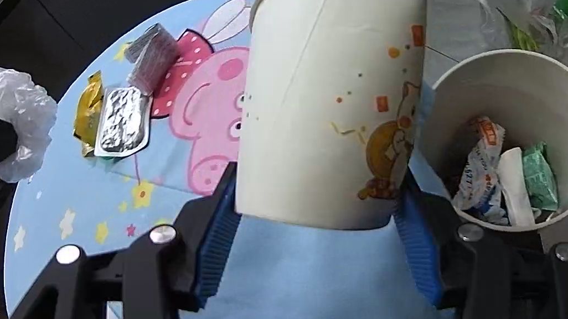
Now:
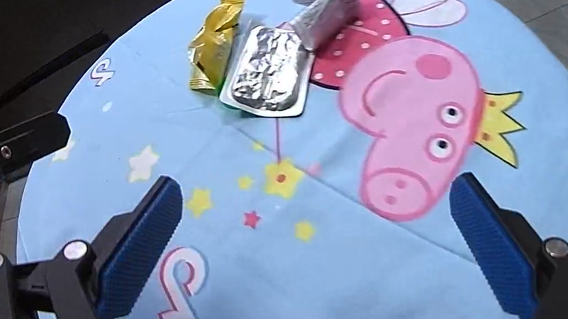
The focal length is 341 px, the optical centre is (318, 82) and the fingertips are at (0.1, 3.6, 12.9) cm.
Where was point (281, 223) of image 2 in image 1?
[147, 225]
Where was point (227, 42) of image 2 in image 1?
[96, 112]
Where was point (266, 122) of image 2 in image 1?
[129, 159]
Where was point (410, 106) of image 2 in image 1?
[215, 107]
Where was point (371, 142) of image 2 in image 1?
[192, 145]
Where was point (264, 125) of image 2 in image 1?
[128, 161]
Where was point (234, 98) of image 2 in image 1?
[104, 150]
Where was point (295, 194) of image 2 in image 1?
[151, 202]
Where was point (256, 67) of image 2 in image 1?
[113, 122]
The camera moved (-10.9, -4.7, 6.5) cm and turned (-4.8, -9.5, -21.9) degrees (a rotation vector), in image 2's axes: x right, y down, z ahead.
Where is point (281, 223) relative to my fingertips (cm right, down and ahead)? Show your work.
Match in image 1: (147, 225)
Lens distortion: too large to triangulate
Depth by eye ≈ 20.7 cm
Right of the camera ≈ -2.4 cm
Down from the camera ≈ 9.2 cm
Offset = (right, down, depth) - fingertips = (-2.4, 9.2, 20.7) - (0.1, 3.6, 12.9) = (-2.5, 5.6, 7.8) cm
Would closing now pinch that exact spot? no
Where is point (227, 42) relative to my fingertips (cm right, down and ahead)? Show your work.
Match in image 1: (96, 112)
Lens distortion: too large to triangulate
Depth by eye ≈ 32.0 cm
Right of the camera ≈ -8.9 cm
Down from the camera ≈ -3.9 cm
Offset = (right, down, depth) - fingertips = (-8.9, -3.9, 32.0) - (0.1, 3.6, 12.9) = (-9.0, -7.5, 19.1) cm
Would closing now pinch that exact spot? no
